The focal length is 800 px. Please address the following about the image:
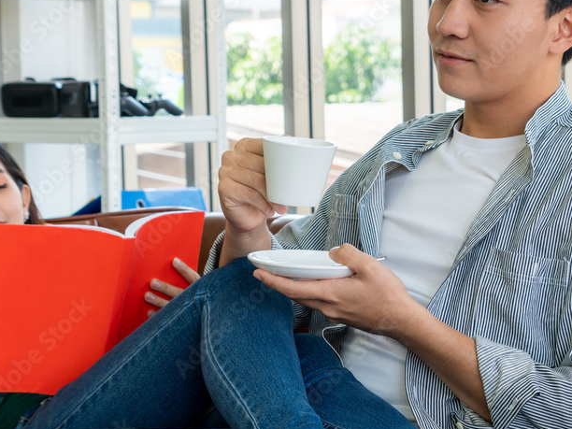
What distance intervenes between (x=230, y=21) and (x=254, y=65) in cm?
20

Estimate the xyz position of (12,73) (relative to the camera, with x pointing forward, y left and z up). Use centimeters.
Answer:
(269, 93, 48)

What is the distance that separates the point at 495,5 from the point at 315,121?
5.43 feet

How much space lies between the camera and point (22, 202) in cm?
170

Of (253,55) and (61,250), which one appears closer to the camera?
(61,250)

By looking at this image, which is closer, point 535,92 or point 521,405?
point 521,405

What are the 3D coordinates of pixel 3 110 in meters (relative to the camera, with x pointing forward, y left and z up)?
(2.59, 0.92, 0.34)

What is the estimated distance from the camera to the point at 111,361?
47.8 inches

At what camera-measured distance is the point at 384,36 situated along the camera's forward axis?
2.69m

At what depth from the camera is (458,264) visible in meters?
1.23

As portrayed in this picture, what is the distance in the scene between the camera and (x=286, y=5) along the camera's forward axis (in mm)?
2837

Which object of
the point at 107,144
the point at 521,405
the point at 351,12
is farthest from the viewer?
the point at 351,12

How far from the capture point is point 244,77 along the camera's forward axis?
3.06m

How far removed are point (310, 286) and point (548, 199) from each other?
387mm

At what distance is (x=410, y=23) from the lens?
2.52 meters

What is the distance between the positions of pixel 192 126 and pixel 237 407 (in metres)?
1.53

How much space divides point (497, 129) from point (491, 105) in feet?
0.15

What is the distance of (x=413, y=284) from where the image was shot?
1.30 m

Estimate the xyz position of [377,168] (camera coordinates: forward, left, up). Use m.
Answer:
(1.42, -0.16, 0.08)

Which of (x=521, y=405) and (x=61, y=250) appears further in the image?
(x=61, y=250)

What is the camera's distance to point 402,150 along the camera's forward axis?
57.1 inches

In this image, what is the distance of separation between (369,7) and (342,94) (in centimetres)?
33

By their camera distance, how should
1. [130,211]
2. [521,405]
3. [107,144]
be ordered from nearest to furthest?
1. [521,405]
2. [130,211]
3. [107,144]
